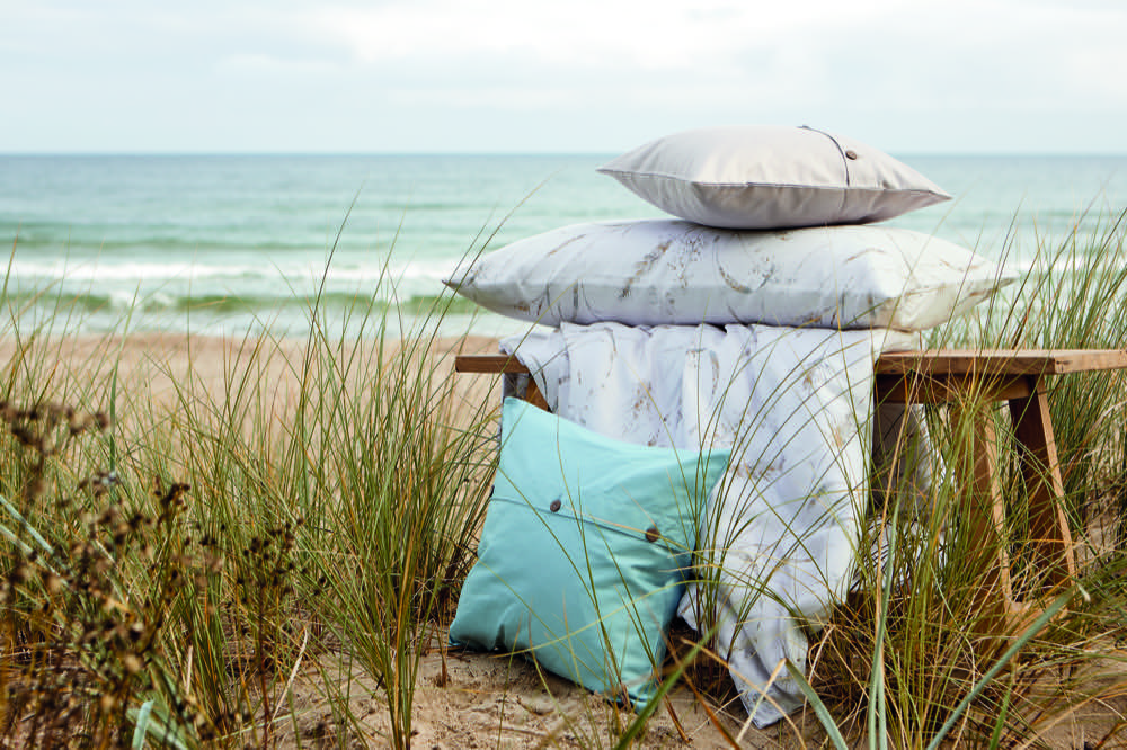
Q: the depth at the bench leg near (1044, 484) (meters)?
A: Roughly 1.3 metres
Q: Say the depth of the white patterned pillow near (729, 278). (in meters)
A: Roughly 1.5 metres
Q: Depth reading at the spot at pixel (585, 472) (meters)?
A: Roughly 1.4 metres
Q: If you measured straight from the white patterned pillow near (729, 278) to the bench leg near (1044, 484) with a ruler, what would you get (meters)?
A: Roughly 0.5 metres
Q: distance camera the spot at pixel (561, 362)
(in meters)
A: Roughly 1.6 metres
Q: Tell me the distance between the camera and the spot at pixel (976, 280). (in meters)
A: Roughly 1.5 metres
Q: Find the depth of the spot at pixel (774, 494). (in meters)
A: Roughly 1.4 metres
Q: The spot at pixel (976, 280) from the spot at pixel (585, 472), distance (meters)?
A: Roughly 0.6 metres
